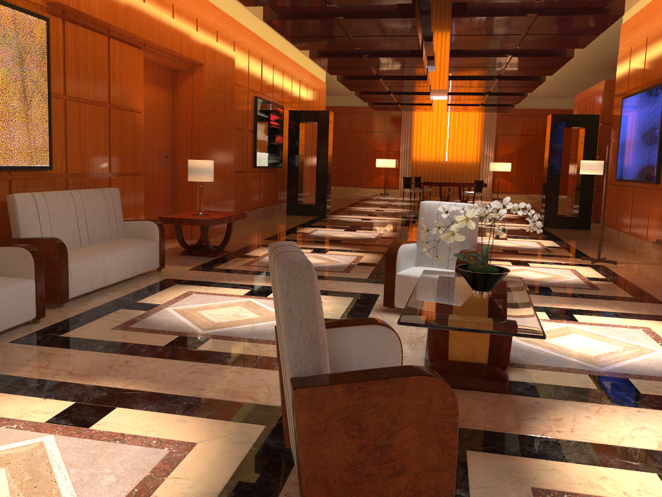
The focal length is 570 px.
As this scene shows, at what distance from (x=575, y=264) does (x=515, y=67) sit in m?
5.04

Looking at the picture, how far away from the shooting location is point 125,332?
4224 millimetres

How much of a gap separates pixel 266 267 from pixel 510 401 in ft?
13.8

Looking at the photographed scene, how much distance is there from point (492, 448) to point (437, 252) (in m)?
2.66

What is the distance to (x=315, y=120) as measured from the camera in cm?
1347

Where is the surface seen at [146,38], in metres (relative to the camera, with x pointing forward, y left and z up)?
(7.10, 2.29, 2.32)

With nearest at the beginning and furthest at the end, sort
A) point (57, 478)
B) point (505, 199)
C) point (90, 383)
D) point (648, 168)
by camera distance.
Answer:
point (57, 478) < point (90, 383) < point (505, 199) < point (648, 168)

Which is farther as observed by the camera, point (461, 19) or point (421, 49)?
point (421, 49)

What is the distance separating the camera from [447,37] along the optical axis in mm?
12835

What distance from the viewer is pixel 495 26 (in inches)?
321

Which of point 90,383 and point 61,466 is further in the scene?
point 90,383

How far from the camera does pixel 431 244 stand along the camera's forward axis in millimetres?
5222

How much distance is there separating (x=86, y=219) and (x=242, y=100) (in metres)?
5.77

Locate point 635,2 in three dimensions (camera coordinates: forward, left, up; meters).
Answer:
(9.80, -5.21, 3.81)

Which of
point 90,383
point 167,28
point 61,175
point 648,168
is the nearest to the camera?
point 90,383

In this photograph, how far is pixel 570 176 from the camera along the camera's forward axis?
1710cm

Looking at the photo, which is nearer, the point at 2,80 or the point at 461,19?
the point at 2,80

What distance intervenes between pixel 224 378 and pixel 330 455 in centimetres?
165

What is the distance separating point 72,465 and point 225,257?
5201mm

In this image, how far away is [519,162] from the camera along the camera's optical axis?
23.7 meters

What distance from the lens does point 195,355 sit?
12.4ft

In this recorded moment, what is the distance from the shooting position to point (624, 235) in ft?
32.4

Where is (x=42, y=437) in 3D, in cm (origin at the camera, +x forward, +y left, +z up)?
(262, 132, -97)
